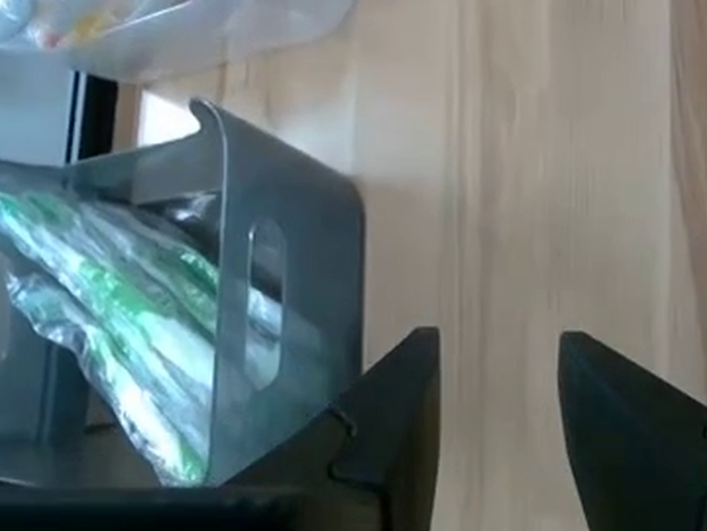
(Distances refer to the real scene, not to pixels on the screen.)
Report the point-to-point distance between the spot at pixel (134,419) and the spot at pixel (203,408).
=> 0.028 m
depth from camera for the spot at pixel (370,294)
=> 0.267 m
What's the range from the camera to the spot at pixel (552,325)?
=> 0.216 m
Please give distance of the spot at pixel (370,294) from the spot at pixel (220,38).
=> 0.140 m
